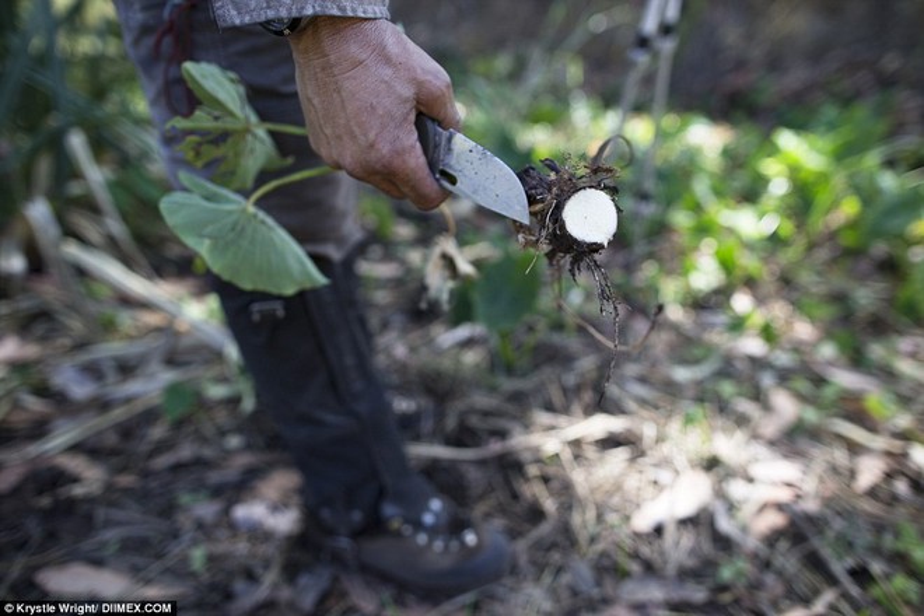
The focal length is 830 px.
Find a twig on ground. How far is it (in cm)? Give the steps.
Location: (525, 441)
Opposite edges: (410, 455), (629, 424)
Span in pixels = sqrt((629 - 410)**2 + (455 - 424)**2) = 221 px
True span ~ 27.8 cm
Depth = focal length * true span / span in pixels = 830 * 27.8 / 221 = 104.4 cm
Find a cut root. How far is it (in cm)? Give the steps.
Location: (574, 223)
Opposite edges: (552, 161), (602, 394)
Span in pixels = sqrt((602 - 552)**2 + (394 - 161)**2) = 238 px
True span ~ 17.7 cm
Depth = focal length * true span / span in pixels = 830 * 17.7 / 238 = 61.7 cm
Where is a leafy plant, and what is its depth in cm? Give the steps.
Location: (221, 199)
Opposite edges: (199, 62), (263, 289)
Span in pixels = sqrt((263 - 199)**2 + (289 - 62)**2) = 236 px
True span ~ 18.8 cm
Depth = focal length * true span / span in pixels = 830 * 18.8 / 236 = 66.1 cm
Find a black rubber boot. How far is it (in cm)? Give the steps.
Location: (353, 438)
Opposite edges: (221, 282), (448, 592)
Span in pixels = sqrt((448 - 221)**2 + (592 - 282)**2) = 384 px
True span ~ 40.5 cm
Depth = focal length * true span / span in pixels = 830 * 40.5 / 384 = 87.5 cm
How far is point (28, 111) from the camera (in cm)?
133.4
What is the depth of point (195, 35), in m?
0.696
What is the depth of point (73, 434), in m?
1.053
